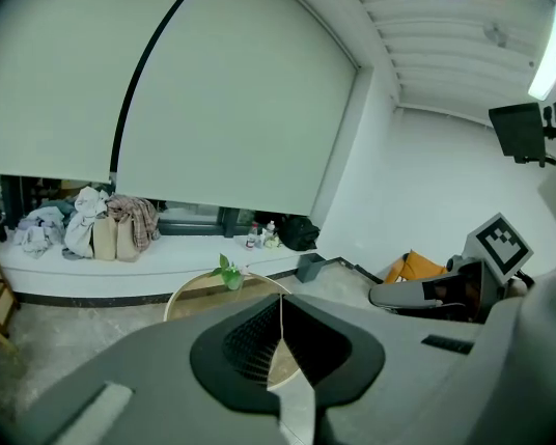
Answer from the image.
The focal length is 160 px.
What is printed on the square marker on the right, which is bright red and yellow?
It's black and white, with a blocky pattern.
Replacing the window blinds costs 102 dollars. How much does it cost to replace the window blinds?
Replacing the window blinds costs 102 dollars.
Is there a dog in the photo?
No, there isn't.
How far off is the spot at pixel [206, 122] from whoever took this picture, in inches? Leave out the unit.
31.7
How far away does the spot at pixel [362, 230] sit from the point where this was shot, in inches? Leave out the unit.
88.7
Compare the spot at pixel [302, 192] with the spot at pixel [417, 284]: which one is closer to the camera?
spot at pixel [417, 284]
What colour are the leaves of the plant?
The leaves are green.
